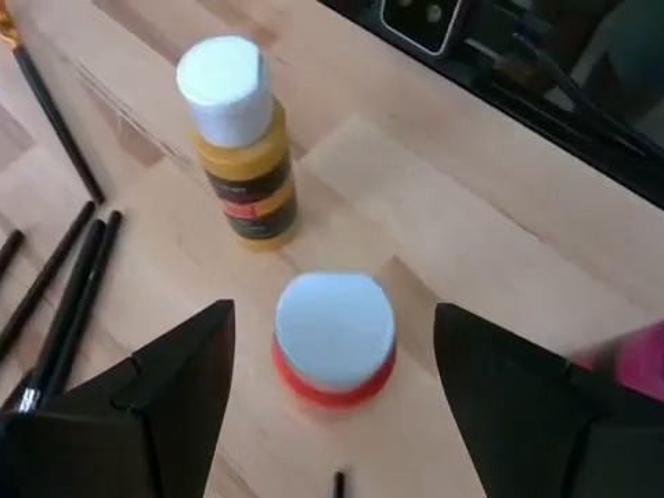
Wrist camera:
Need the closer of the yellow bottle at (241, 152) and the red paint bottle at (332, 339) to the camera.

The red paint bottle

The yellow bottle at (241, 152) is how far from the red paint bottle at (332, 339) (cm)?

About 8.0 cm

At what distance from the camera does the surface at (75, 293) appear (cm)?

About 20.4 cm

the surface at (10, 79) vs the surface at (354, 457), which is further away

The surface at (10, 79)

